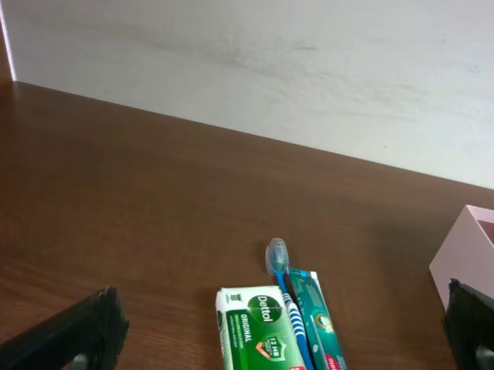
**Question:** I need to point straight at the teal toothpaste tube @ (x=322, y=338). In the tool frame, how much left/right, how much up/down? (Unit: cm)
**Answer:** Right: 2.8 cm; down: 15.2 cm

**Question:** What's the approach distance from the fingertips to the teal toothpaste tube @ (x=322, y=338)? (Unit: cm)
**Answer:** 11.3 cm

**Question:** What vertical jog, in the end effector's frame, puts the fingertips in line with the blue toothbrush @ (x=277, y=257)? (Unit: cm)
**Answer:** Down: 13.7 cm

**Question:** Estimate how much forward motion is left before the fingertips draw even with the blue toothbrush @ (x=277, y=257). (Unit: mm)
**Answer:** 195 mm

